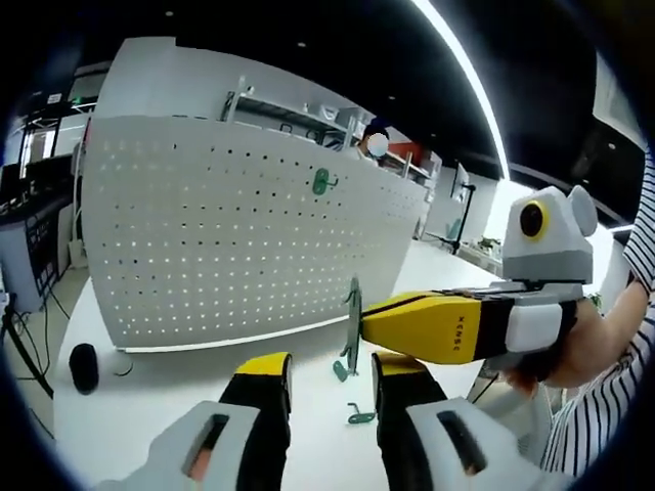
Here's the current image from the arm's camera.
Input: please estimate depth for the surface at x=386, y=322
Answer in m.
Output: 0.079
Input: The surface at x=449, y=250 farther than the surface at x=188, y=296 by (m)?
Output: 1.809
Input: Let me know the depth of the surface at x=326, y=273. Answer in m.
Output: 0.440
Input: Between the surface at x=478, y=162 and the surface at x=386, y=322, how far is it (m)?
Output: 5.756
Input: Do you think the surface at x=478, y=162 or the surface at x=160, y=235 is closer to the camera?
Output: surface at x=160, y=235
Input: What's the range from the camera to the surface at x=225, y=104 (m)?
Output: 1.938
